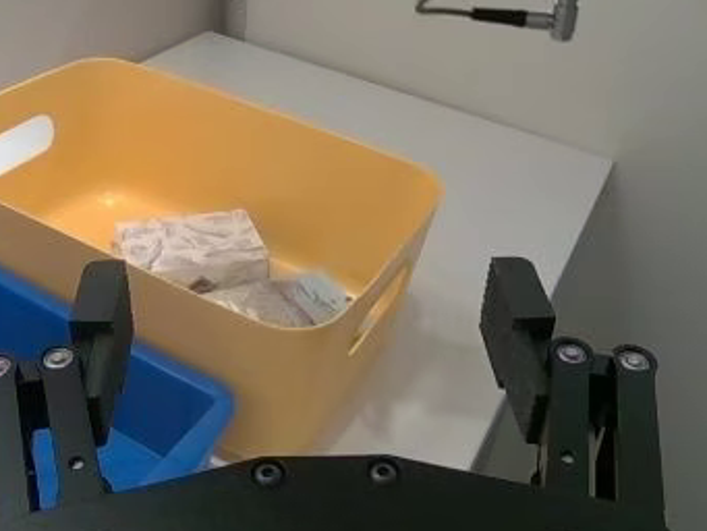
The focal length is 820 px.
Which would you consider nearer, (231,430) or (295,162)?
(231,430)

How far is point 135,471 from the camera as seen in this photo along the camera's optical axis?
1.521 ft

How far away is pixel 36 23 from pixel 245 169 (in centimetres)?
28.5

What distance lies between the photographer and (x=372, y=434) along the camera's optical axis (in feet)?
1.71

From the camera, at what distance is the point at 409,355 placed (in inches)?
23.20

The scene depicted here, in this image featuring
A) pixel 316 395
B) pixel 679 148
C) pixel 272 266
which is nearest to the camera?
pixel 316 395

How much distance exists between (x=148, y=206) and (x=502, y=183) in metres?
0.37

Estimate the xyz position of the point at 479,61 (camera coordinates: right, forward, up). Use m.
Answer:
(0.144, 0.932, 0.234)

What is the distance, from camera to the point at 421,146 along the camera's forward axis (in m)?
0.88

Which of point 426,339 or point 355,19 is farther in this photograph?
point 355,19

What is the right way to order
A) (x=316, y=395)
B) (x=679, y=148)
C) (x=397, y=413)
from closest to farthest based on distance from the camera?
(x=316, y=395) < (x=397, y=413) < (x=679, y=148)

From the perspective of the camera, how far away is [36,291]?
0.47 metres

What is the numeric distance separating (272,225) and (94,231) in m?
0.14

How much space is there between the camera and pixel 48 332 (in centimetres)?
47.2

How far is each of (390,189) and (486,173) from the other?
0.986 ft

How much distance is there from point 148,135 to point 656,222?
592 mm

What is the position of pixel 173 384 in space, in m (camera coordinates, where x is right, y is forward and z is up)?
(-0.096, 0.433, -0.063)

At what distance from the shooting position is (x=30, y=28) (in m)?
0.72

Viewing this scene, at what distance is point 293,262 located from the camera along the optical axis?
2.102ft

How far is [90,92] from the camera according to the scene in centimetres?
60.6

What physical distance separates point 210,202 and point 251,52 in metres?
0.43

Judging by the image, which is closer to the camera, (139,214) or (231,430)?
(231,430)

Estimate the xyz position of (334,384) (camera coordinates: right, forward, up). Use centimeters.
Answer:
(-1.2, 49.0, -7.0)
